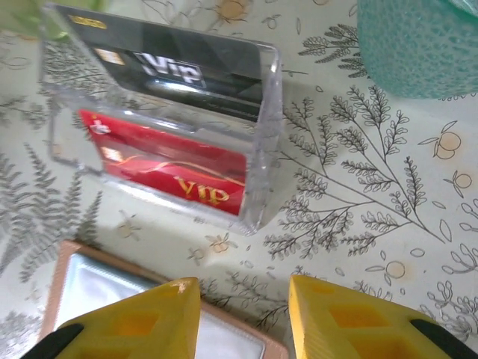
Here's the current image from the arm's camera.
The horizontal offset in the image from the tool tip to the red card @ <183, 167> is 2.8 cm to the left.
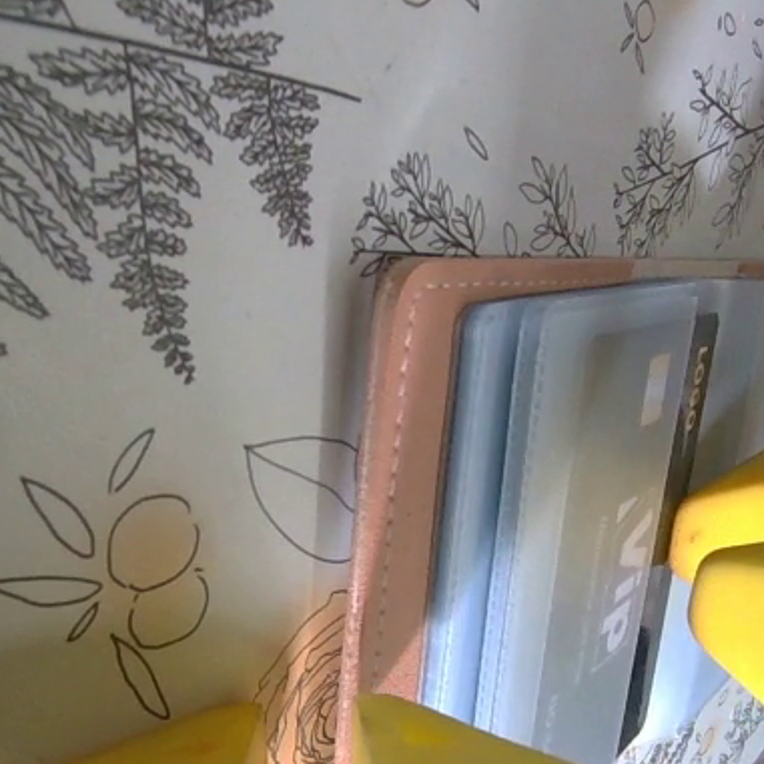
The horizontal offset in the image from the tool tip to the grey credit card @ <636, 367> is 5.1 cm to the right.
